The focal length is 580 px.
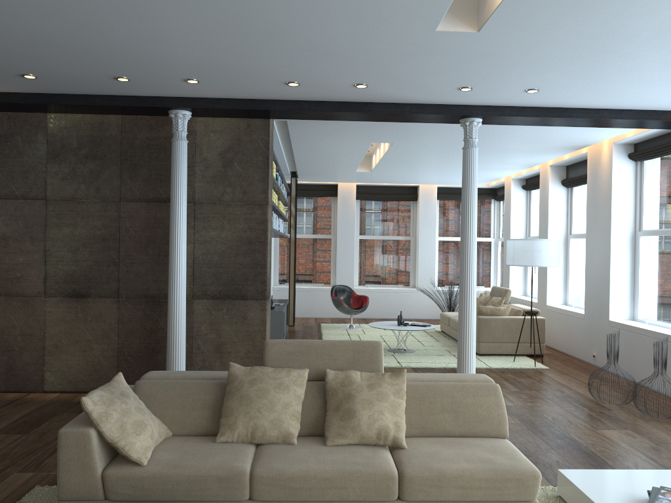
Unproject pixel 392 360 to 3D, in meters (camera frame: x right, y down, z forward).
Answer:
(0.78, 1.51, 8.03)

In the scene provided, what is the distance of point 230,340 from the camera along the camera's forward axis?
6093mm

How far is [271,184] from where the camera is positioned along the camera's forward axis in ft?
21.1

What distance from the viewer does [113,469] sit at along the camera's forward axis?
3.05 meters

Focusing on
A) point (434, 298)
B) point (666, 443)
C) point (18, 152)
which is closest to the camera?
point (666, 443)

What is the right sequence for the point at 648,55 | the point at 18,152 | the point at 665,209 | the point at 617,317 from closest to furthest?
the point at 648,55, the point at 18,152, the point at 665,209, the point at 617,317

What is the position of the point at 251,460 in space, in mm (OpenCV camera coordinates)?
(-468, 1159, 3227)

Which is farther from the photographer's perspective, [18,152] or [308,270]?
[308,270]

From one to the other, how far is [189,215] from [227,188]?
480mm

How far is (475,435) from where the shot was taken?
11.9 feet

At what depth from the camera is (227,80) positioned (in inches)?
199

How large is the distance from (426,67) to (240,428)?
304 centimetres

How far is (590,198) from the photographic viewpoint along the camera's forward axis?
8229 mm

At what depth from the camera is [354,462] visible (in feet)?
10.4

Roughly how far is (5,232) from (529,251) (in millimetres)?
6197

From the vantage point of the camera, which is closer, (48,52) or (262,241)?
(48,52)

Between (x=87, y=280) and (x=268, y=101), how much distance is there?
2.64m

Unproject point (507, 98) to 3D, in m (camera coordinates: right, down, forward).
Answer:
(1.62, -1.44, 5.48)

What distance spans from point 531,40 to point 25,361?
5615mm

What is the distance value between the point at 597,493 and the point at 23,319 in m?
5.47

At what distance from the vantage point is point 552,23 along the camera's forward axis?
367 cm

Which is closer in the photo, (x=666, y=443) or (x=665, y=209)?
(x=666, y=443)

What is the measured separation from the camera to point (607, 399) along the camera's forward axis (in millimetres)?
5843
